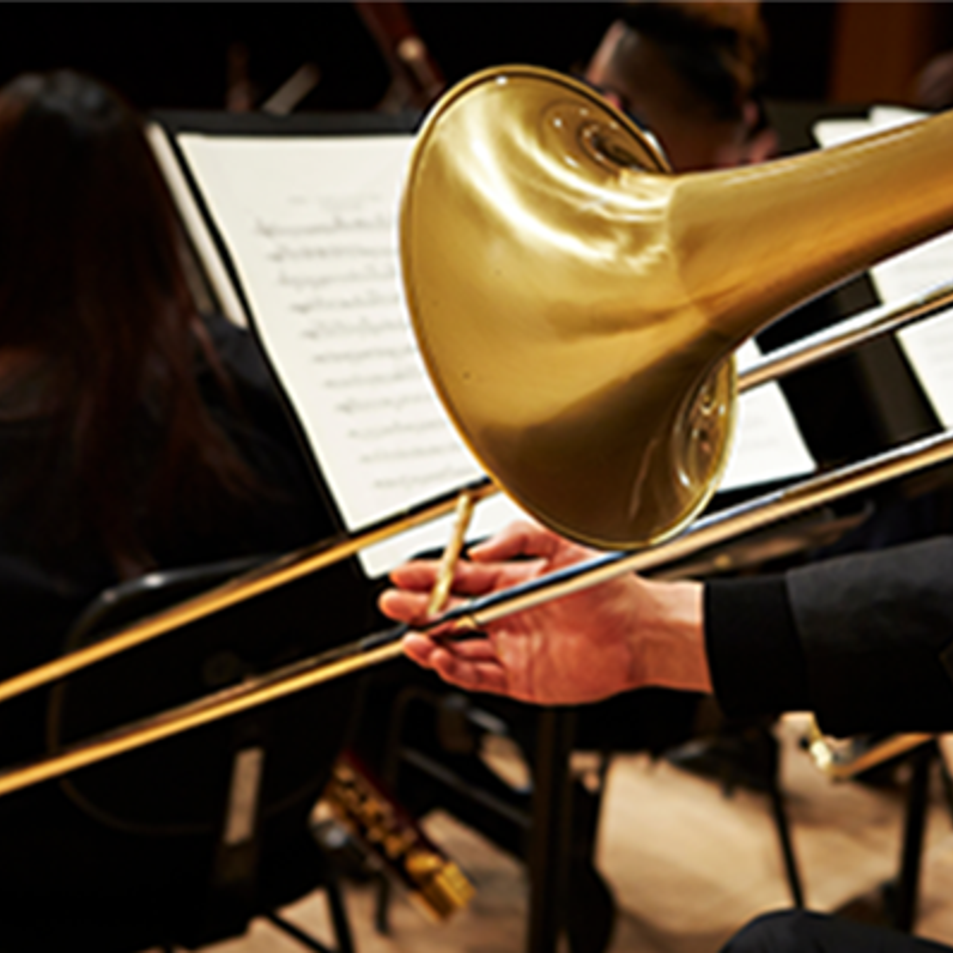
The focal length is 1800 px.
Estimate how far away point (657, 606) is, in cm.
116.1
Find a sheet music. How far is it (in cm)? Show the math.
Position in the image: (365, 329)
Edge pixels: (183, 152), (733, 487)
Size in pixels = √((733 - 183)² + (487 - 152)²) = 644 px
Actual size ≈ 45.0 cm
Depth = focal length × actual size / size in pixels = 1800 × 45.0 / 644 = 125.8 cm
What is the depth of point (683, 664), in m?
1.159
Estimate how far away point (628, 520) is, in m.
0.958
